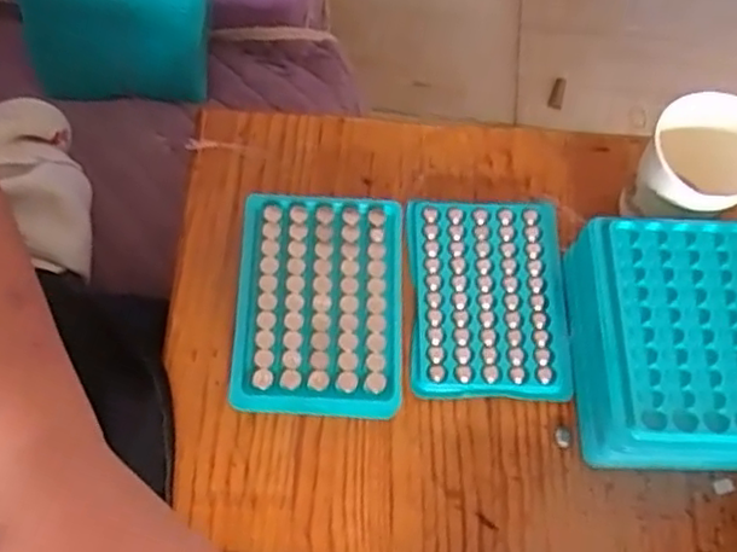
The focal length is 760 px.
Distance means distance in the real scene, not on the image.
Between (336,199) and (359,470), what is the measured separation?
0.163 metres

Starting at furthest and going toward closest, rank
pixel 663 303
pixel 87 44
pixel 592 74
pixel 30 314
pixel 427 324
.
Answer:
pixel 592 74, pixel 87 44, pixel 427 324, pixel 663 303, pixel 30 314

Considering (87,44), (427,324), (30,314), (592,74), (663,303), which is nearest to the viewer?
(30,314)

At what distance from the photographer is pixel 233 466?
42.5 centimetres

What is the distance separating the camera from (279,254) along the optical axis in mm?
454

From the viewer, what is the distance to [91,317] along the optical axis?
17.49 inches

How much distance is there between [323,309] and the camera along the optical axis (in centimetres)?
44.1

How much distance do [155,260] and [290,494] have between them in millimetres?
250

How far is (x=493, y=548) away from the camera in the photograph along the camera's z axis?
1.382 ft

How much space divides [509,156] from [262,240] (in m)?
0.178

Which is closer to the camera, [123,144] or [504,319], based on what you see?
[504,319]

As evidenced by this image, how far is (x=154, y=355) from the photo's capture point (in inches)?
17.09

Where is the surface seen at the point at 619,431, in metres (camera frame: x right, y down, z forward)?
(0.127, 0.080, 0.393)

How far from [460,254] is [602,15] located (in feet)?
3.217

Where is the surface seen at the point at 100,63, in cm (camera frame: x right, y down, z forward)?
(-20.9, -16.6, 59.1)

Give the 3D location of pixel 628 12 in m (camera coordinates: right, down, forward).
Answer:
(0.420, -0.426, 1.289)

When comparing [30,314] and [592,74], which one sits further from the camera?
[592,74]

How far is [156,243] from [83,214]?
0.257 ft

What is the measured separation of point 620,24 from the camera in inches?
51.56

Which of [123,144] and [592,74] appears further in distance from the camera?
[592,74]

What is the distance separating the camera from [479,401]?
448 mm

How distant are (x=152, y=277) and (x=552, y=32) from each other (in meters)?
0.960

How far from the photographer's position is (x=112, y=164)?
0.595m
